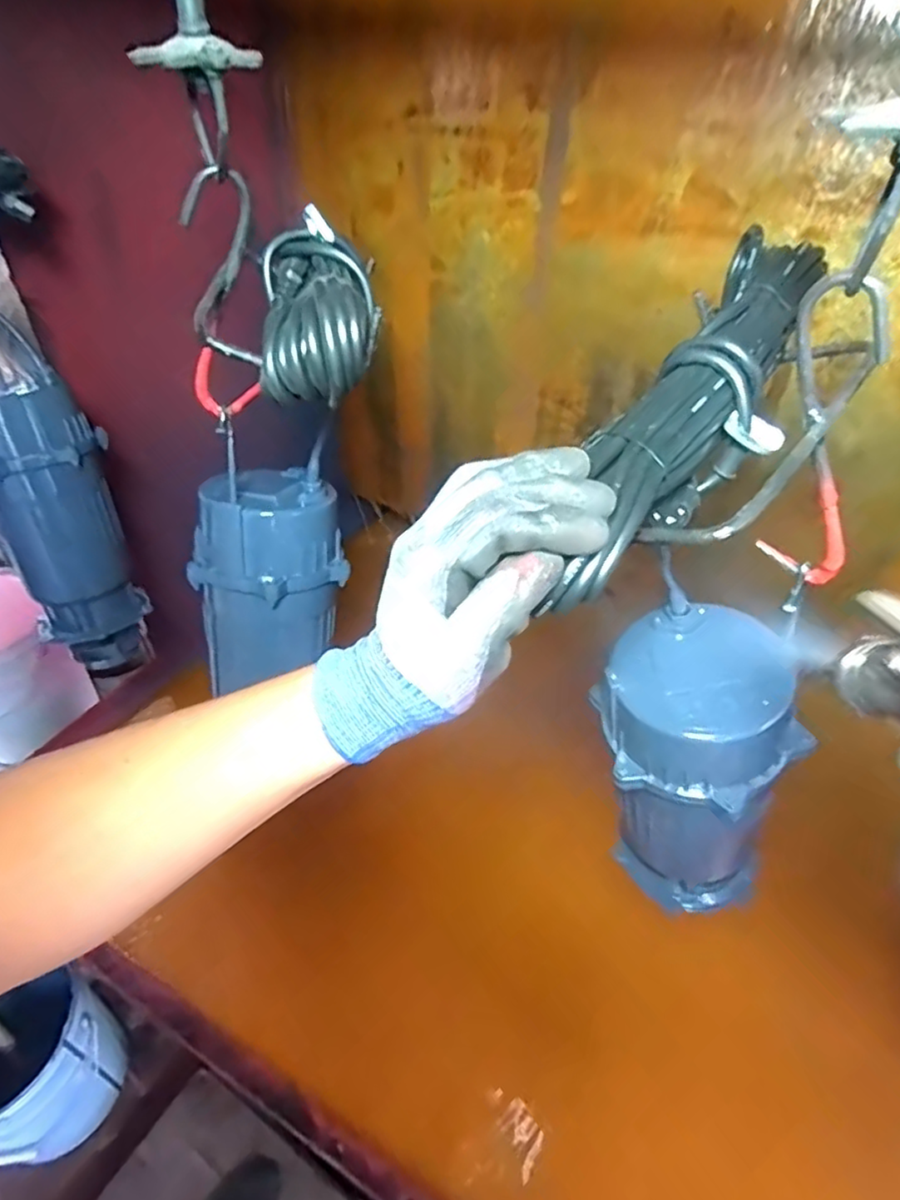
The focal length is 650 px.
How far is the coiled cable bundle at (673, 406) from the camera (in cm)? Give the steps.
Opposite edges: (815, 247), (538, 615)
Real span ≈ 27.5 cm
Span in pixels = √((815 − 538)² + (615 − 247)²) = 461 px
Depth = focal length × real span ÷ span in pixels = 650 × 27.5 ÷ 461 = 38.8 cm
